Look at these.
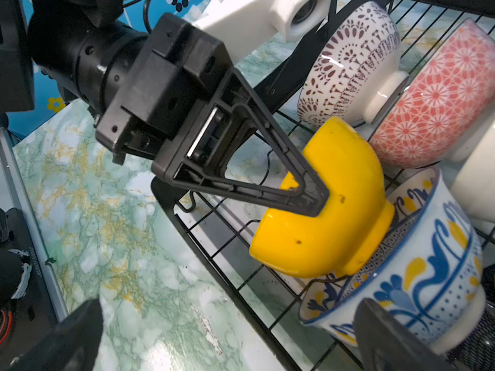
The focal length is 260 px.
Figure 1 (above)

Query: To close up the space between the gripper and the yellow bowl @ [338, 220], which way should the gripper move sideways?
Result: right
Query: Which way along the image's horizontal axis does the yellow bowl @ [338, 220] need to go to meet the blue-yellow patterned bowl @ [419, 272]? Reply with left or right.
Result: right
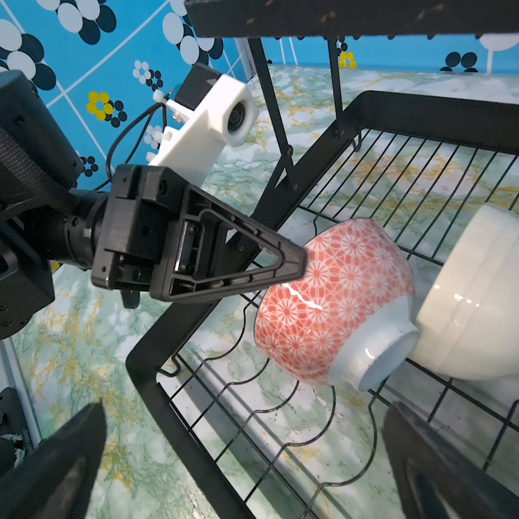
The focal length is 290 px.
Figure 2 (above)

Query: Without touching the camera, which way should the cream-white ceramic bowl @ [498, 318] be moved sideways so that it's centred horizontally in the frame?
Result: left
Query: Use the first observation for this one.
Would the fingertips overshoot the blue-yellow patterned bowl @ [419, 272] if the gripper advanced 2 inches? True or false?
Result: true
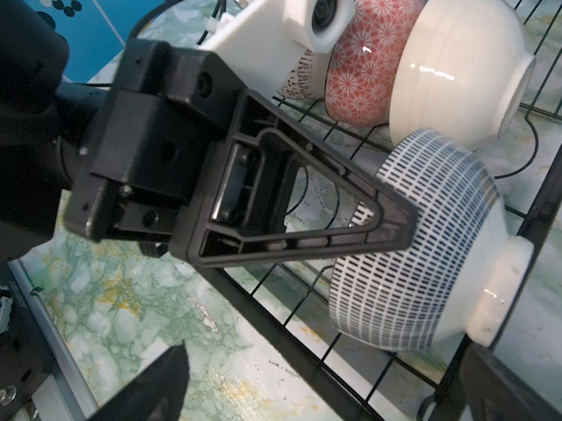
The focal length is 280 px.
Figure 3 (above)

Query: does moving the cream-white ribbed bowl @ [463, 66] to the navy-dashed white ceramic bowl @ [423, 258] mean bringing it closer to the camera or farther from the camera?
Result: closer
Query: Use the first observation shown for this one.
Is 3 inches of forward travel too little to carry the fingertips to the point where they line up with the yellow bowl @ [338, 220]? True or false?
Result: false
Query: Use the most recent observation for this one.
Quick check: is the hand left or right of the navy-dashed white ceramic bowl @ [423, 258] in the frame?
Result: left
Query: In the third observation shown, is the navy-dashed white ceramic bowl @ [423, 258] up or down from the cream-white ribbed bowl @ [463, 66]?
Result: down
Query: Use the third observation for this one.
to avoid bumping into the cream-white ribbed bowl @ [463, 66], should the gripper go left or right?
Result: left
